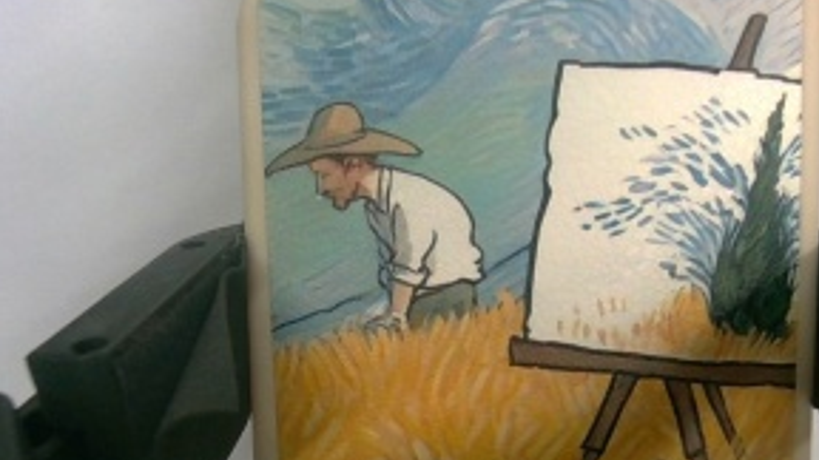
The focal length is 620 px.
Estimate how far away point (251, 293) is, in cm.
7.4
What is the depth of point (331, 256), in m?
0.07
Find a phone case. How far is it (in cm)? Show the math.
Pixel: (536, 120)
Edge pixels: (251, 296), (811, 296)
Apparent size = 811 - 251 = 560 px
Real size ≈ 7.3 cm
Depth = focal length · real size / apparent size = 620 · 7.3 / 560 = 8.1 cm
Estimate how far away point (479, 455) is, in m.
0.08
